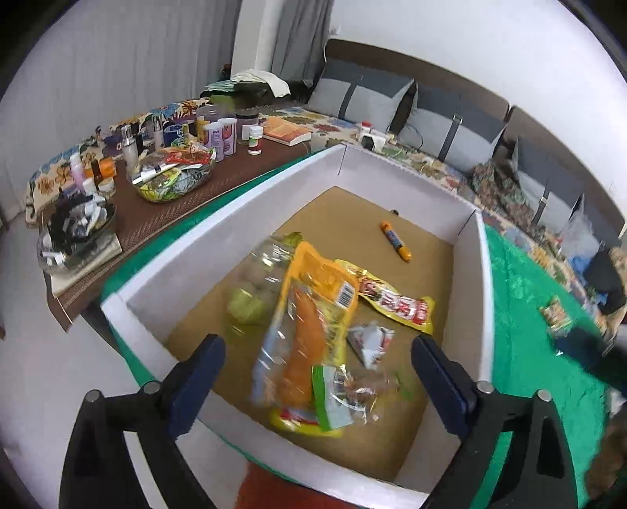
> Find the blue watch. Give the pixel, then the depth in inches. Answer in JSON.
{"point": null, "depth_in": null}
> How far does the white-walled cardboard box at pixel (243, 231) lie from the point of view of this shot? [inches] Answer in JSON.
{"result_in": 11.2}
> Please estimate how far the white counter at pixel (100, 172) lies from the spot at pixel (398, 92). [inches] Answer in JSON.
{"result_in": null}
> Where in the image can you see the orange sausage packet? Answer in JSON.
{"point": [310, 325]}
